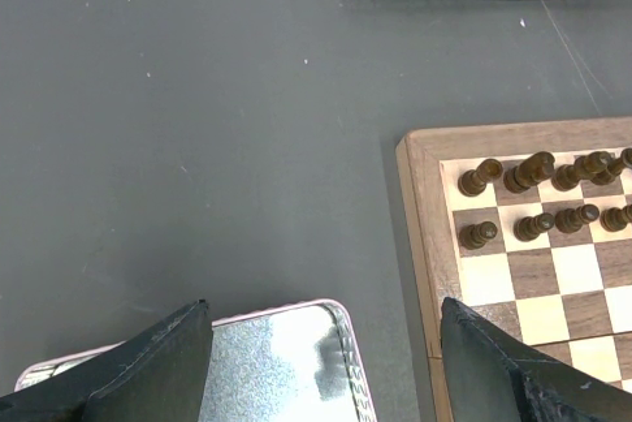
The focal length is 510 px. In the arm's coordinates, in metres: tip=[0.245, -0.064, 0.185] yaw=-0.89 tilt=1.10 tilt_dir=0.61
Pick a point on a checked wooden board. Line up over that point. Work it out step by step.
Checked wooden board: at (627, 305)
Going straight down, the gripper lands at: (287, 340)
Offset right in the image ≈ 0.215 m
Offset up in the image ≈ 0.022 m
Image right, in the arm's axes = (cos(yaw), sin(yaw)) = (cos(-0.89), sin(-0.89)) = (0.629, -0.777)
Image up, in the arm's axes = (-sin(yaw), cos(yaw)) = (0.777, 0.629)
Move = offset right × image right + offset up × image up = 0.215 × (0.629, -0.777) + 0.022 × (0.777, 0.629) = (0.152, -0.153) m
New position = tip + move = (0.245, -0.064) + (0.152, -0.153) = (0.397, -0.217) m
Distance to move = √(0.152² + (-0.153)²) = 0.216 m
Lined up already (within 0.02 m)? 0.216 ≥ 0.02, so no
